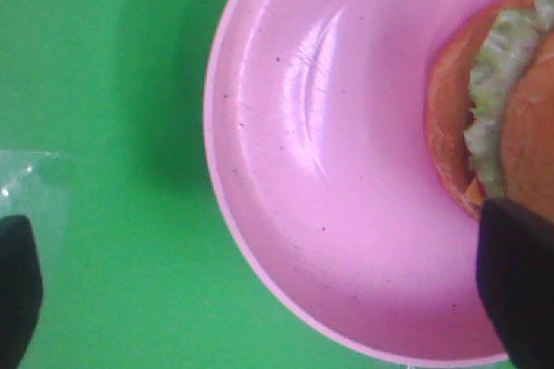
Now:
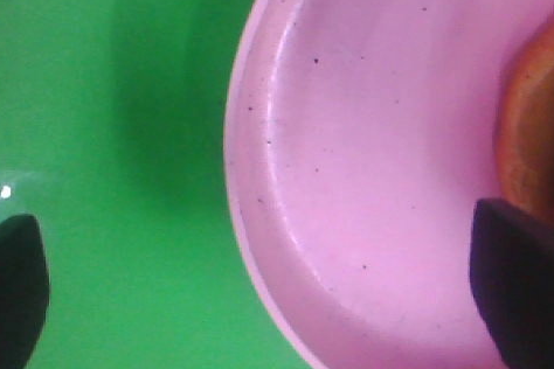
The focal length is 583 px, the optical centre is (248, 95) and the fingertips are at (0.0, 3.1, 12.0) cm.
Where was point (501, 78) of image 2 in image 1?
[426, 72]
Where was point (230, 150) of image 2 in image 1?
[209, 128]
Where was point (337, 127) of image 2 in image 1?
[296, 113]
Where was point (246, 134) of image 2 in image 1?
[222, 117]
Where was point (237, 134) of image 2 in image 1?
[215, 116]
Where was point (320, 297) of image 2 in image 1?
[288, 253]
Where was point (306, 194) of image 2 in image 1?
[273, 168]
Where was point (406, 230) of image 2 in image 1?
[356, 196]
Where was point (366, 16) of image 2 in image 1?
[316, 25]
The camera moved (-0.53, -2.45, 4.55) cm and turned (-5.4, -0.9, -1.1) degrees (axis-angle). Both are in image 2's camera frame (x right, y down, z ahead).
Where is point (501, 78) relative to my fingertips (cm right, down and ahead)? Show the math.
Match in image 1: (426, 72)
Lens distortion: small
With the camera's turn undone = (426, 72) rotated by (5.4, 0.9, 1.1) degrees = (438, 20)
Shift in x = 438 - 501 = -63 px
Pixels from centre = 438 - 248 = 190 px
Depth = (focal length * move right - pixels from centre * move ahead) / shift = (583 * (-0.53) - 190 * 4.55) / (-63) = (-308.99 - 864.5) / (-63) = -1173.49 / (-63) = 18.6 cm
Right of the camera = (x - centre x) * depth / focal length = (501 - 248) * 18.6 / 583 = 8.1 cm
Down from the camera = (y - centre y) * depth / focal length = (78 - 95) * 18.6 / 583 = -0.5 cm
From the fingertips = (right, down, depth) - fingertips = (8.1, -0.5, 18.6) - (0.0, 3.1, 12.0) = (8.1, -3.6, 6.6) cm
Is that point where the fingertips would close? no
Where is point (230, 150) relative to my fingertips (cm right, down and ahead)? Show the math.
Match in image 1: (209, 128)
Lens distortion: small
With the camera's turn undone = (209, 128) rotated by (5.4, 0.9, 1.1) degrees = (218, 72)
Shift in y = 72 - 150 = -78 px
Pixels from centre = 72 - 95 = -23 px
Depth = (focal length * move down - pixels from centre * move ahead) / shift = (583 * (-2.45) - (-23) * 4.55) / (-78) = (-1428.35 - (-104.65)) / (-78) = -1323.7 / (-78) = 17.0 cm
Right of the camera = (x - centre x) * depth / focal length = (230 - 248) * 17.0 / 583 = -0.5 cm
Down from the camera = (y - centre y) * depth / focal length = (150 - 95) * 17.0 / 583 = 1.6 cm
From the fingertips = (right, down, depth) - fingertips = (-0.5, 1.6, 17.0) - (0.0, 3.1, 12.0) = (-0.5, -1.5, 5.0) cm
Is that point where the fingertips would close? no
